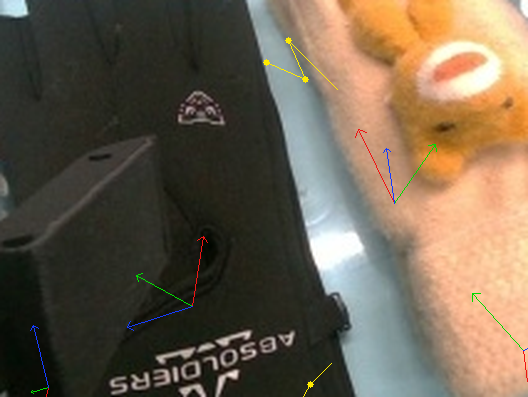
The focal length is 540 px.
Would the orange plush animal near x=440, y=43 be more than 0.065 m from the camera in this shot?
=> yep
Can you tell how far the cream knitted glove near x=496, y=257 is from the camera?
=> 0.15 m
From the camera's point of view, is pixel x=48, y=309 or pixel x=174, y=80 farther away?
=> pixel x=174, y=80
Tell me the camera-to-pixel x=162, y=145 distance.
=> 0.17 m
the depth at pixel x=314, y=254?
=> 0.19 m
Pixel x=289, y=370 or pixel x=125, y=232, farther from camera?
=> pixel x=289, y=370
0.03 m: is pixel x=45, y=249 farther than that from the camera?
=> yep
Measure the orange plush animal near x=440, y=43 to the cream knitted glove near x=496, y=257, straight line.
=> 0.06 m
